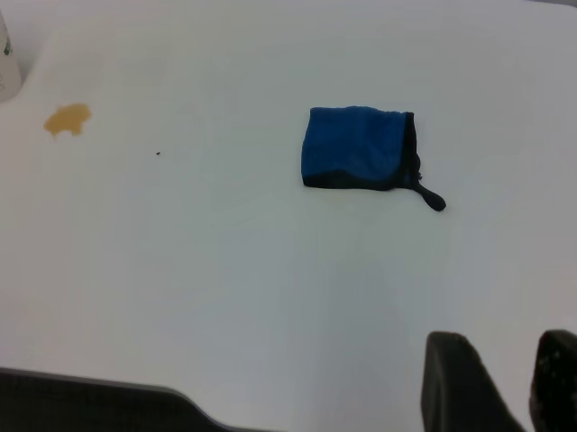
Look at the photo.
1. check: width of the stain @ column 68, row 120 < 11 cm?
yes
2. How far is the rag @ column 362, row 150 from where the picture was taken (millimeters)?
I'd estimate 586 mm.
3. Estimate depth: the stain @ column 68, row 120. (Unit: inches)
It's roughly 24.4 in from the lens.
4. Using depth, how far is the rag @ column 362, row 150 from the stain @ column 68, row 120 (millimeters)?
Around 330 mm, point to point.
